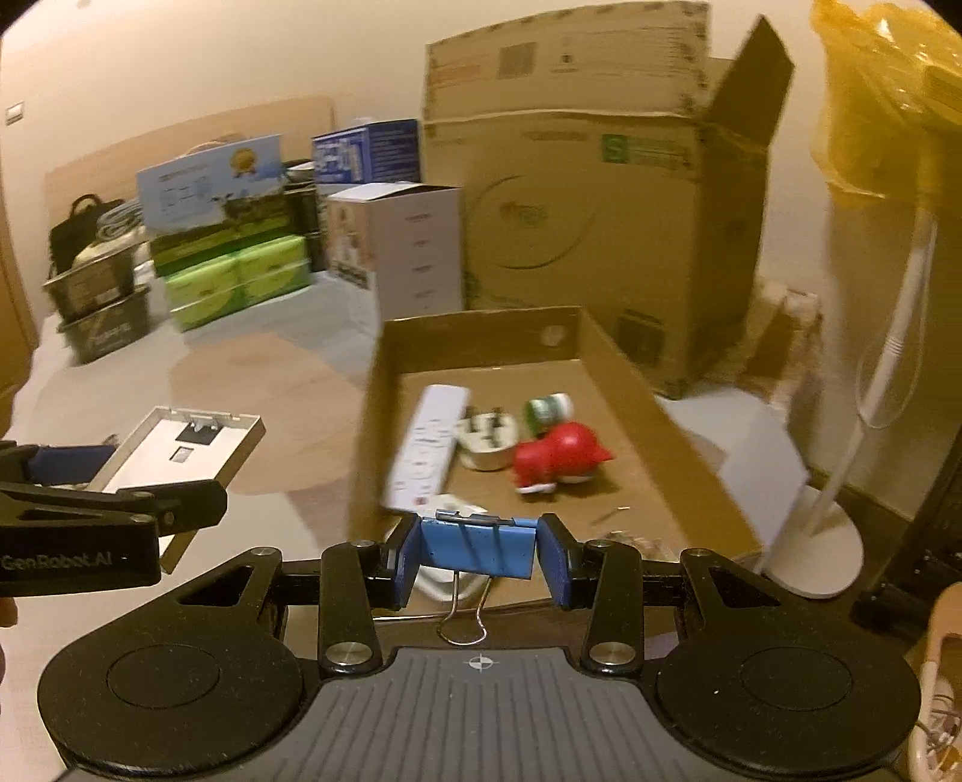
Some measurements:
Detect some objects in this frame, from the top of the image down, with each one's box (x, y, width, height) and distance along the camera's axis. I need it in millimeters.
large cardboard box: [423, 2, 369, 395]; 361 mm
large cardboard box: [136, 135, 154, 142]; 602 mm
white cardboard box: [326, 183, 138, 151]; 500 mm
gray plastic basket: [58, 285, 92, 78]; 592 mm
open cardboard tray: [348, 307, 414, 299]; 323 mm
white power strip: [383, 384, 87, 129]; 335 mm
open cardboard tray: [87, 407, 179, 166]; 181 mm
white power strip: [457, 410, 62, 62]; 351 mm
red toy: [513, 422, 101, 72]; 311 mm

